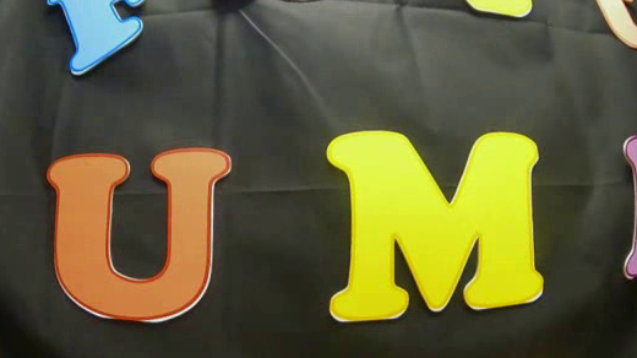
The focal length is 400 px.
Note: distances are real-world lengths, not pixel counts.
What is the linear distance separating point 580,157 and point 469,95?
0.230m

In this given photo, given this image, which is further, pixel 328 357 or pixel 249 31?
pixel 249 31

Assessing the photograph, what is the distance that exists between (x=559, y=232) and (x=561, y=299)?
0.390 ft

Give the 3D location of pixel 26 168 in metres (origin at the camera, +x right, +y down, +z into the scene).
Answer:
(-0.474, -0.032, 0.513)

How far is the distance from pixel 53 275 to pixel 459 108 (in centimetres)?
69.1

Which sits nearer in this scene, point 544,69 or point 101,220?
point 101,220

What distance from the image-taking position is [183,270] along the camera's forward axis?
500 millimetres

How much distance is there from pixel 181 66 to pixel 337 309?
0.483m

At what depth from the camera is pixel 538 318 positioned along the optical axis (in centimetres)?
50.3

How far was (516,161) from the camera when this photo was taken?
1.811 feet

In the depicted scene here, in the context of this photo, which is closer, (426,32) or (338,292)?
(338,292)

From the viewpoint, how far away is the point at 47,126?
53.7 centimetres

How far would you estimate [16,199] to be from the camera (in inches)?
19.57

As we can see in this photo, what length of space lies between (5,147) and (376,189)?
0.613m

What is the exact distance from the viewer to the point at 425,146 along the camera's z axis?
1.810ft

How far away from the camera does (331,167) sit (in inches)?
21.11

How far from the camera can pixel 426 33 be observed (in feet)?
2.011

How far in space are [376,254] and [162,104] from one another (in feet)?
1.335

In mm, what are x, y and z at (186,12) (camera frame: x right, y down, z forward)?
(-219, -340, 609)

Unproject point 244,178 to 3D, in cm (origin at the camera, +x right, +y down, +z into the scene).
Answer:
(-10.3, -0.2, 53.7)

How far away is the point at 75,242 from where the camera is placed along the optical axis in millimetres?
491
